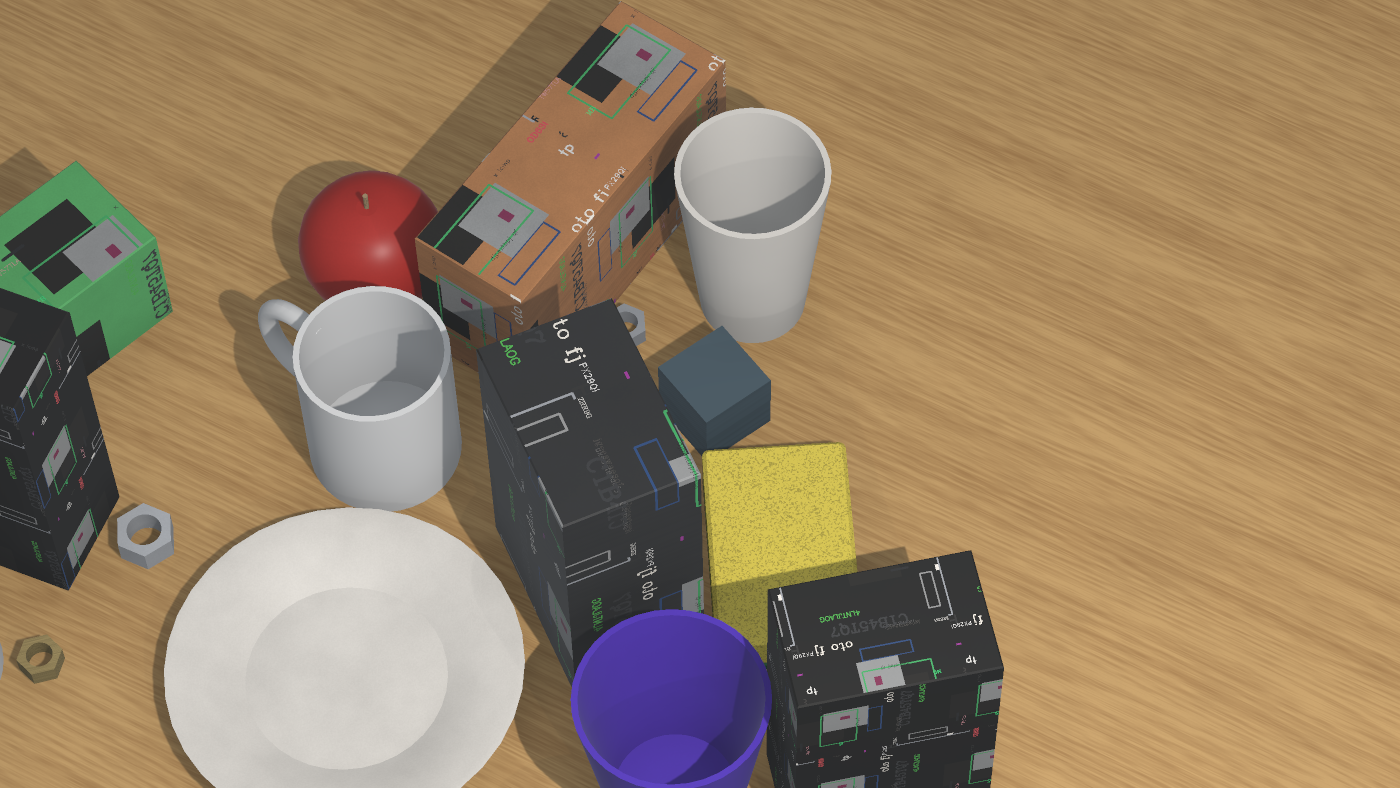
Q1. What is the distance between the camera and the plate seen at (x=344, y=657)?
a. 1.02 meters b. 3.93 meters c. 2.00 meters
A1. c. 2.00 meters

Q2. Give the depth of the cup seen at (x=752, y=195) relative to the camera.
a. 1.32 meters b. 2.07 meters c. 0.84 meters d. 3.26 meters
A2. b. 2.07 meters

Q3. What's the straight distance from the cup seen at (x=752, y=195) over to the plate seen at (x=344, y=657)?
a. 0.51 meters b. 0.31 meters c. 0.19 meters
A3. b. 0.31 meters

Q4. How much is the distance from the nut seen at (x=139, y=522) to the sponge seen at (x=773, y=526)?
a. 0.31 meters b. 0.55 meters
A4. a. 0.31 meters

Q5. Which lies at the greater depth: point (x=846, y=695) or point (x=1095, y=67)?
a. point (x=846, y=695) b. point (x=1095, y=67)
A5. b. point (x=1095, y=67)

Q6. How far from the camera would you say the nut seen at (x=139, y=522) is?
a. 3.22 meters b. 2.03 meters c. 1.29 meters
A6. b. 2.03 meters

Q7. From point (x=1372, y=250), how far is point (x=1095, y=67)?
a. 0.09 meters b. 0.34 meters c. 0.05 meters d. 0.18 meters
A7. d. 0.18 meters

